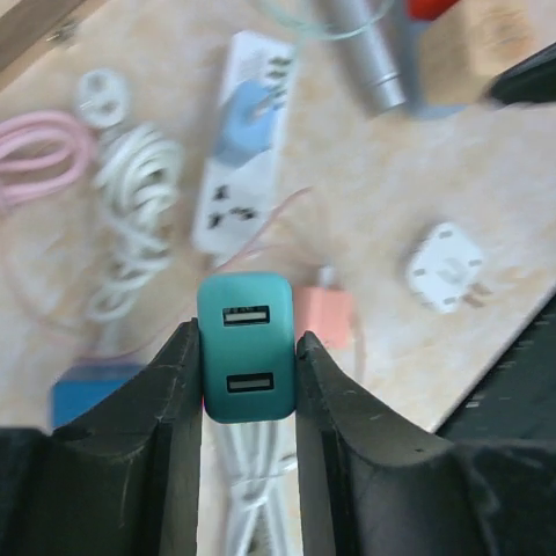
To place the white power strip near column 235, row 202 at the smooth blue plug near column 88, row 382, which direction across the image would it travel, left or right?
left
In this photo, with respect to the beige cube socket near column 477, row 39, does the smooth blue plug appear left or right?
left
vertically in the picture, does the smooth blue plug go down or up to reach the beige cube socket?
up
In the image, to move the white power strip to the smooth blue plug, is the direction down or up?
down
